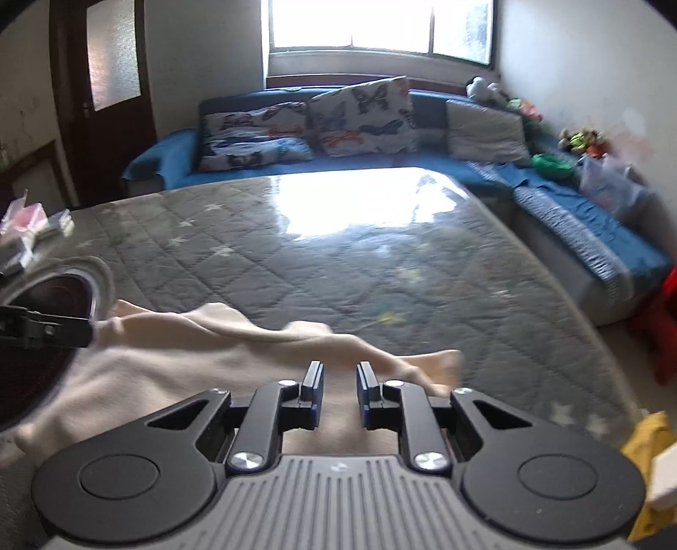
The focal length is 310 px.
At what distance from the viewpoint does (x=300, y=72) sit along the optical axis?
6.729 ft

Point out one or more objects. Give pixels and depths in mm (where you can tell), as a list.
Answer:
- door [106, 85]
- garment [203, 351]: 191 mm

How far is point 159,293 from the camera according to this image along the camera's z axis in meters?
0.268

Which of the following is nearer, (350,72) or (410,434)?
(410,434)

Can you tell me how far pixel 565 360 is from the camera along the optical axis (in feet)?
0.672

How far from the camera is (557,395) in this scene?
7.16 inches

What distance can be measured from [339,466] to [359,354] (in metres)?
0.133

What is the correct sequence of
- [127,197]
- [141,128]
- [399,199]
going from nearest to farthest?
[399,199]
[127,197]
[141,128]

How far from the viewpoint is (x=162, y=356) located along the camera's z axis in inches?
7.30

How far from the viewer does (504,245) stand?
0.332 meters

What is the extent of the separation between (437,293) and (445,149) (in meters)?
1.939

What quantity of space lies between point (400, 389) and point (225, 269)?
0.811ft

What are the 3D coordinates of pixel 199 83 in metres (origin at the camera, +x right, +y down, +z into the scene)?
(-0.892, -1.356, 1.540)

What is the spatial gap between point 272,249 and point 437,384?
21.7 centimetres

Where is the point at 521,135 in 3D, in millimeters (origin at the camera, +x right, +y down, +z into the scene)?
(1283, -1112, 1727)

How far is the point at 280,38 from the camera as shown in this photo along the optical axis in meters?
1.943

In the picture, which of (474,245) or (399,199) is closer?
(474,245)

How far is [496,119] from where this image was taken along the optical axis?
1.687 metres
